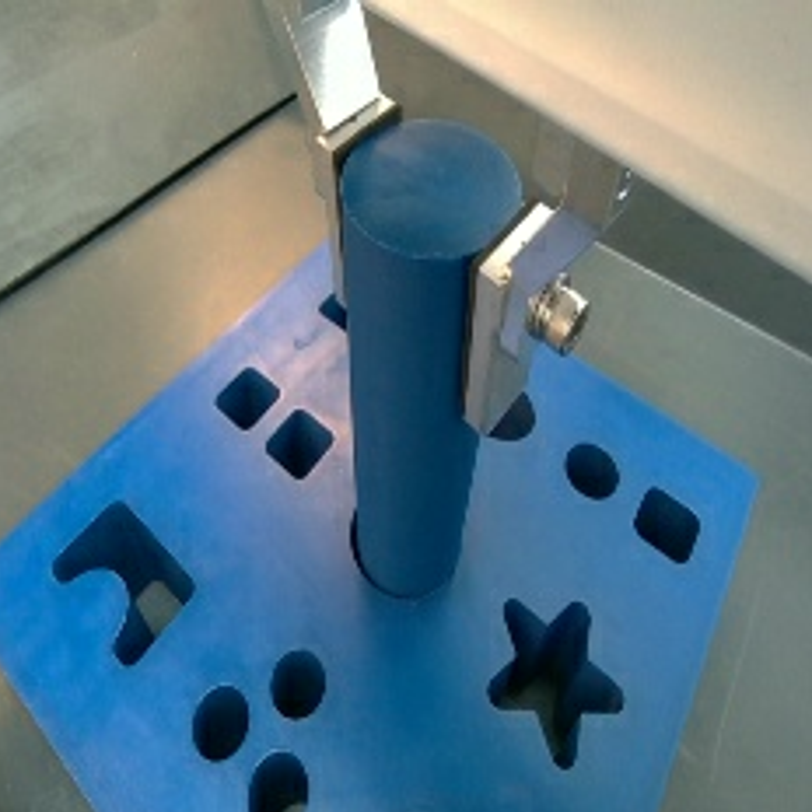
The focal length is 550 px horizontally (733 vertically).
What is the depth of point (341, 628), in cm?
19.4
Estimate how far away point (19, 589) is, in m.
0.198
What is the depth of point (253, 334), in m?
0.265
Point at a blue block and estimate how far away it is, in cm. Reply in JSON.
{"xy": [589, 579], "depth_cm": 20.5}
